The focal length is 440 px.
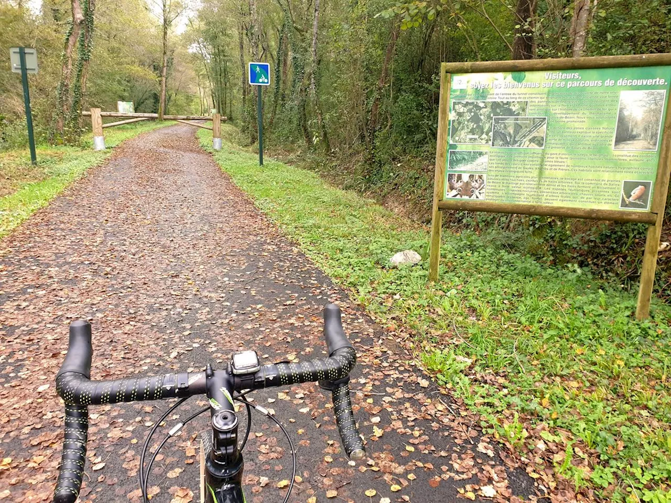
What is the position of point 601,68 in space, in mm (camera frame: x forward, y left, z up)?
(4969, -2985, 2054)

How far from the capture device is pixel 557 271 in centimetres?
630

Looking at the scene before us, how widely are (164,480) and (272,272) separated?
13.3 feet

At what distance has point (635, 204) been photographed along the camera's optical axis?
16.6ft

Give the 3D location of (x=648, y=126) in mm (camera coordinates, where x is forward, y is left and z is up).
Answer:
(4906, -3477, 1388)

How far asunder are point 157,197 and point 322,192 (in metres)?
4.54

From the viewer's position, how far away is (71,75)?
19.0 m

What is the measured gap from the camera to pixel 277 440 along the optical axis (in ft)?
11.3

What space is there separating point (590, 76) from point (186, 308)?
5.52m

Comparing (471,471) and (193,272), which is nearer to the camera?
(471,471)

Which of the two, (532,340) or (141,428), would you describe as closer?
(141,428)

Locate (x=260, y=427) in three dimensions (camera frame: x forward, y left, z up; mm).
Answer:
(3555, 605, -1414)

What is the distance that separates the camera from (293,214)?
1034 cm

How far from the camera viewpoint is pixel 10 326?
494 cm

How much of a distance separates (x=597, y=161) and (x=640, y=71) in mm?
1005

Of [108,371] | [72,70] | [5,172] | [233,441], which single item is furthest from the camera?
[72,70]

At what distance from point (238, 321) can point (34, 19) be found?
25.7 meters

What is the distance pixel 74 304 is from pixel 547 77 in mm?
6388

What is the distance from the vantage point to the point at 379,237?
8.47 metres

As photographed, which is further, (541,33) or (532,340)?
(541,33)

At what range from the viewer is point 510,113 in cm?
549

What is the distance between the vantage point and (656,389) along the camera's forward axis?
385cm

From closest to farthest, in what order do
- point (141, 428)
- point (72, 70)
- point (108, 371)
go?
point (141, 428)
point (108, 371)
point (72, 70)
